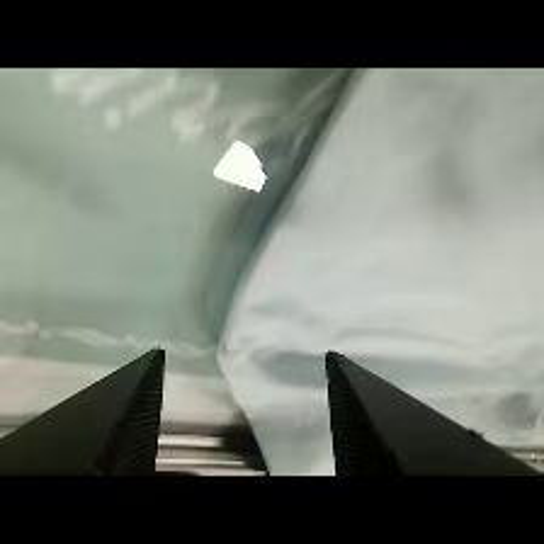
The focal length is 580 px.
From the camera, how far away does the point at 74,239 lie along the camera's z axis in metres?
0.201

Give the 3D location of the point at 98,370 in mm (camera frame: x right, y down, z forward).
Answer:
(-70, 40, 262)

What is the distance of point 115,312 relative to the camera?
0.233 m

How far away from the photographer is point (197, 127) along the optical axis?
0.176 metres

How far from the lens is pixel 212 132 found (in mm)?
178

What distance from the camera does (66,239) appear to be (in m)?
0.200

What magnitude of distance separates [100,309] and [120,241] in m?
0.039

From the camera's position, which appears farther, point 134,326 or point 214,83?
point 134,326

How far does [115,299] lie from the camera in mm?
228

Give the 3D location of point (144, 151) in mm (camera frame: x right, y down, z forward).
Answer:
(-33, -40, 180)

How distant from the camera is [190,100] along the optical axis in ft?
0.555

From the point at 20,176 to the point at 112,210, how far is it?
3.0 cm

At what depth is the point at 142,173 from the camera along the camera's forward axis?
7.30 inches

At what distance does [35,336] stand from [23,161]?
88 millimetres

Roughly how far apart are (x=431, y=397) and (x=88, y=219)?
226 mm

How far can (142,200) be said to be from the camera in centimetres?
19.3

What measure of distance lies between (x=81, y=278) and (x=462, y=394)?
0.232 metres

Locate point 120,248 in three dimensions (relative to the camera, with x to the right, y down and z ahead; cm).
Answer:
(-4.7, -1.2, 20.8)

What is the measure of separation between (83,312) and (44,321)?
16mm
